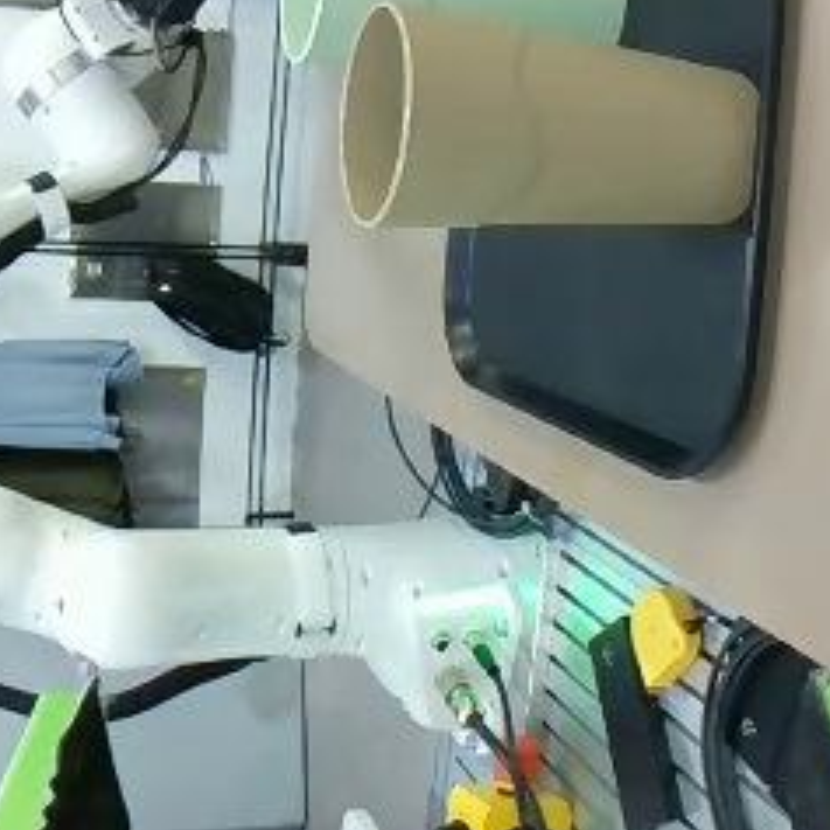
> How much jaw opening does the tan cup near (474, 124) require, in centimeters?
7.0
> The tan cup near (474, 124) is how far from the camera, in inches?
17.3
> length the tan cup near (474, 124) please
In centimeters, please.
16.7
